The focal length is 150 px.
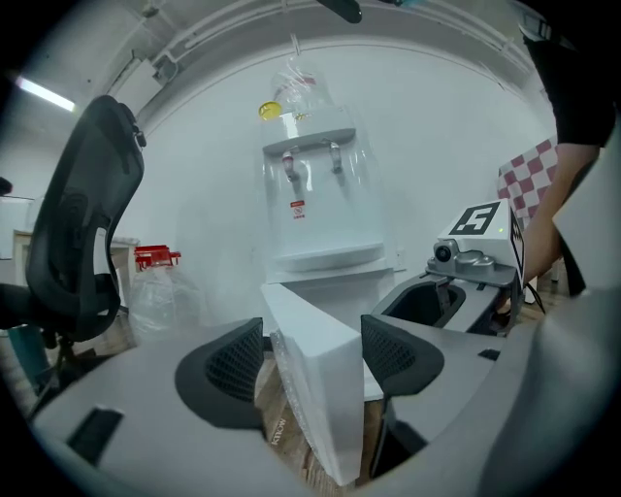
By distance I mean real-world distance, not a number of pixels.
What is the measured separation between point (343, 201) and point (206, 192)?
2.598 ft

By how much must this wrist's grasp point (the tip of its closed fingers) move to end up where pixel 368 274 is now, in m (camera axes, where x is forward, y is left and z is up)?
(0.218, -0.125, -0.008)

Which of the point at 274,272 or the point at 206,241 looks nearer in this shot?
the point at 274,272

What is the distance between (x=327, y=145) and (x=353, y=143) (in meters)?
0.065

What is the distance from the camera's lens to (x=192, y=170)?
0.724 metres

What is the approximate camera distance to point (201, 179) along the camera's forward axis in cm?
70.7

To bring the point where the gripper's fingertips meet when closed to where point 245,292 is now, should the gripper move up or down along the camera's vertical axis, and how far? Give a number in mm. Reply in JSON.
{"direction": "down", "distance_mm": 160}

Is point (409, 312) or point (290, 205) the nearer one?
point (409, 312)

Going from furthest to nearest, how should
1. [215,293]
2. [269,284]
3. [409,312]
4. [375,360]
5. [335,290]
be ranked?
[215,293] → [335,290] → [269,284] → [409,312] → [375,360]

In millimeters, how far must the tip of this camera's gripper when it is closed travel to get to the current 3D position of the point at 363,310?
272

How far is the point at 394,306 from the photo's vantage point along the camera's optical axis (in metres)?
0.132

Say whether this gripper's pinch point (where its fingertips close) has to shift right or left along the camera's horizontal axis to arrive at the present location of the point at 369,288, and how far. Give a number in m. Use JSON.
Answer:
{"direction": "right", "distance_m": 0.130}

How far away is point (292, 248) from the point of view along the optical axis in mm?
340

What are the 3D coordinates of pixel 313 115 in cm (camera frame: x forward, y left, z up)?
(30.8, -0.6, 35.2)

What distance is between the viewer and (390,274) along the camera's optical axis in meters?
0.320

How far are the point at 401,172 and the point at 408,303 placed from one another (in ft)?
2.092

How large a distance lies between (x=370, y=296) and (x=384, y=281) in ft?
0.162

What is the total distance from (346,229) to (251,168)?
61.6 cm

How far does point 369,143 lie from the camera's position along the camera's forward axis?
0.294 meters

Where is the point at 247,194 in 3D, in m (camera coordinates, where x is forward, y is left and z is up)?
(0.652, 0.308, 0.259)

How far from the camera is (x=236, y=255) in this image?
0.657m

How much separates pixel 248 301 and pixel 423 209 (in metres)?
0.896

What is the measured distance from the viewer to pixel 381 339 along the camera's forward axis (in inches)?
2.52

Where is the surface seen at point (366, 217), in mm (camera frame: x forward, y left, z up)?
(318, -124, 69)

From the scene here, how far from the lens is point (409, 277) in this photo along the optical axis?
1.754 ft

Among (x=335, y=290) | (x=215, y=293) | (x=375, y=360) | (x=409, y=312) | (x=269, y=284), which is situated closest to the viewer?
(x=375, y=360)

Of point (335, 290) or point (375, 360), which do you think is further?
point (335, 290)
